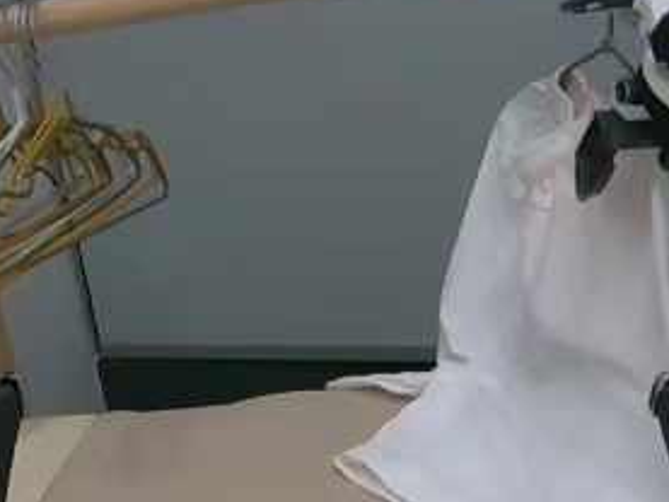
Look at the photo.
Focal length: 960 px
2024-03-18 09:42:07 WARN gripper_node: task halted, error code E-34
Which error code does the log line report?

The log line reports error code E-34.

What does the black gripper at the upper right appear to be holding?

A hanger with a white garment

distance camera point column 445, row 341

Somewhere near 69 centimeters.

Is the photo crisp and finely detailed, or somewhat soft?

The photo is somewhat soft, with little fine detail.

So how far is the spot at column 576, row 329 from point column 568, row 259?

About 4 centimeters, straight-line.

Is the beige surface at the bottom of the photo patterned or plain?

Plain

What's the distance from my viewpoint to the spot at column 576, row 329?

It's roughly 60 centimeters from the lens.

